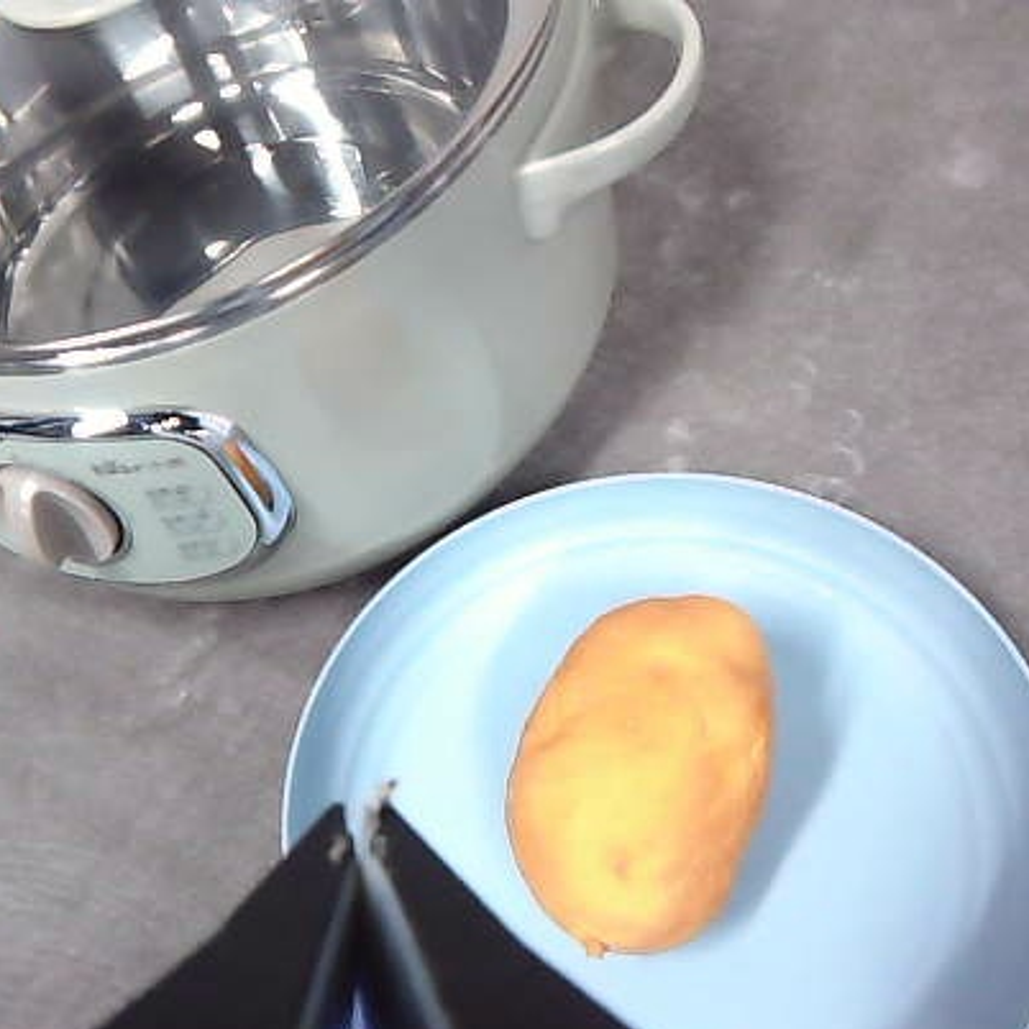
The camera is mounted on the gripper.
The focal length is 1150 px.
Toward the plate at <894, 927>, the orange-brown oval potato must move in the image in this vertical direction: down.
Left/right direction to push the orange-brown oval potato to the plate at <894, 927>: right.
